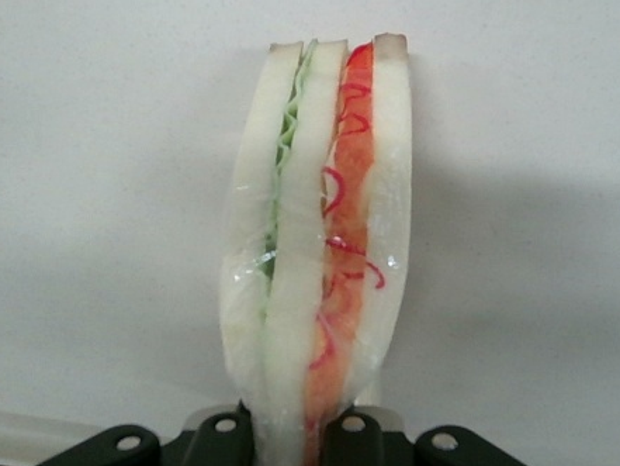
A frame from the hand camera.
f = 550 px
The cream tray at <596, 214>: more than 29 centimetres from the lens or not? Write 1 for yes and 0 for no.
0
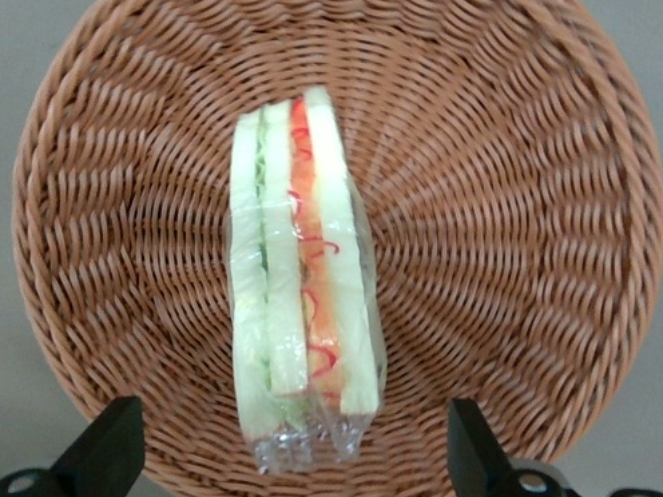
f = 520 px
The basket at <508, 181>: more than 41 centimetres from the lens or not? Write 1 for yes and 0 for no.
0
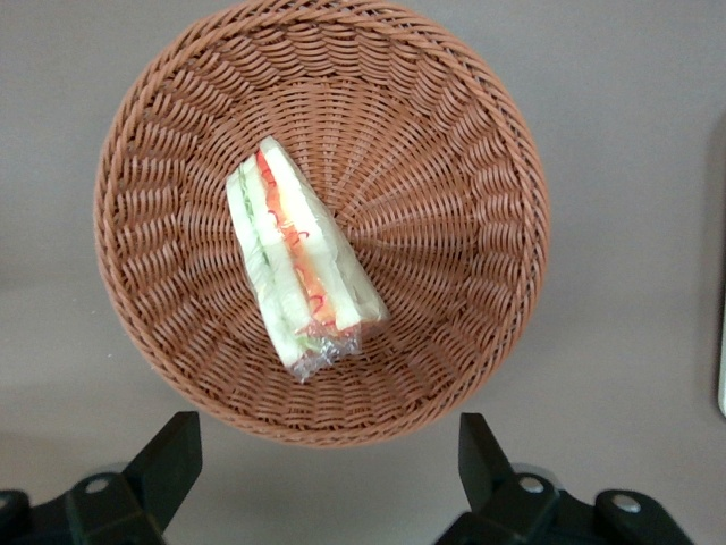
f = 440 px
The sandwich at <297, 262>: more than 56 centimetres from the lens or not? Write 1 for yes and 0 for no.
0
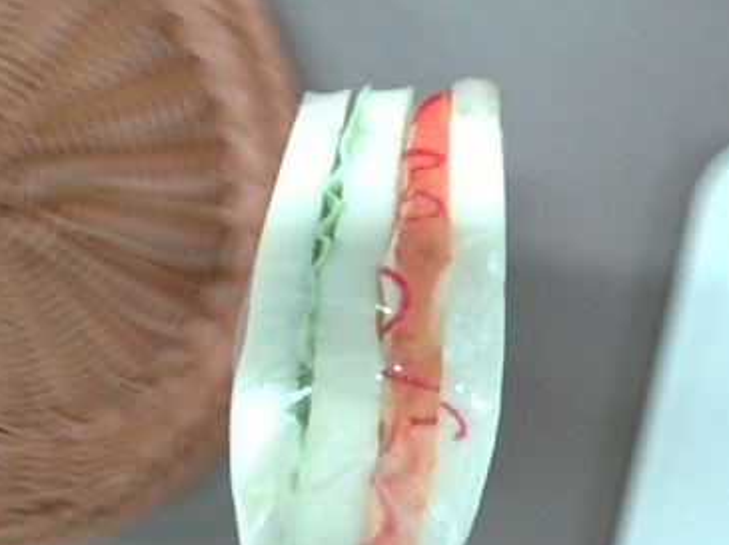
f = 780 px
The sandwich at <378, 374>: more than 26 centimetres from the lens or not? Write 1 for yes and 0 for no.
0
